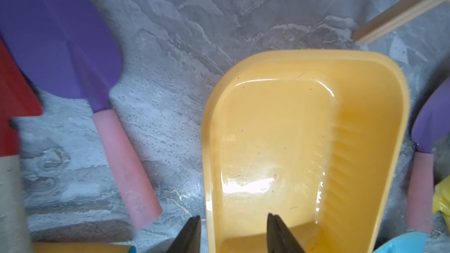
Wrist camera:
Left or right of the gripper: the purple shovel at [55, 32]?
Left

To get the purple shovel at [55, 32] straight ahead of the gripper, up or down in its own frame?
Up

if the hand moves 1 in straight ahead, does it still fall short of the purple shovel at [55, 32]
Yes

